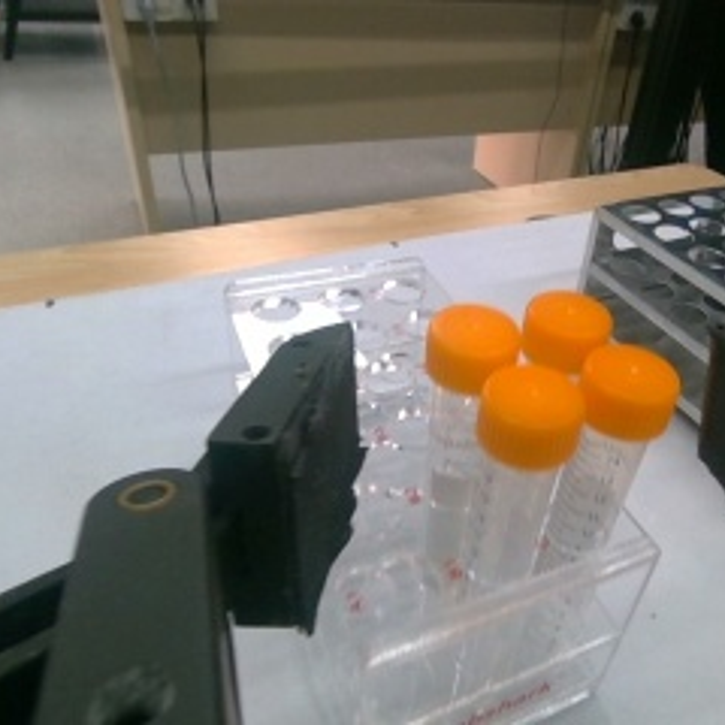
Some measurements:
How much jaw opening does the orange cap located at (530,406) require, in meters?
That'd be about 0.02 m.
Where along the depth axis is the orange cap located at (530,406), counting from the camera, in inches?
5 in or so.
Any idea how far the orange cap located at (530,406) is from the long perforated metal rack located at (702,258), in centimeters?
Somewhere around 20 cm.
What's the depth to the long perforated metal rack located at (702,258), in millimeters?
295 mm, roughly.
